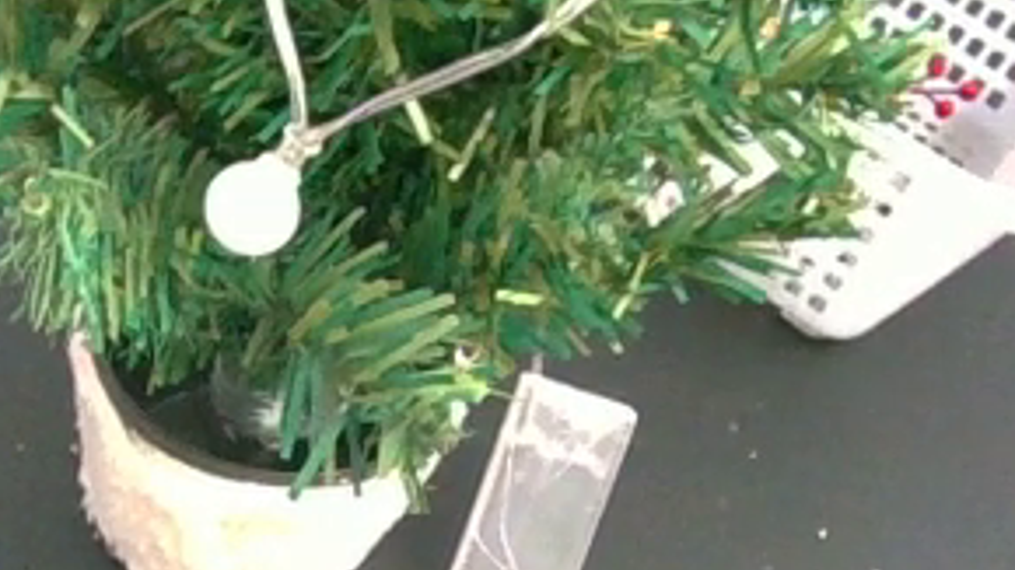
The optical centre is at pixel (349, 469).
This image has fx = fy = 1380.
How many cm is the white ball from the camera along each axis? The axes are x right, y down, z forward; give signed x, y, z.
(-1.5, -4.4, 22.2)
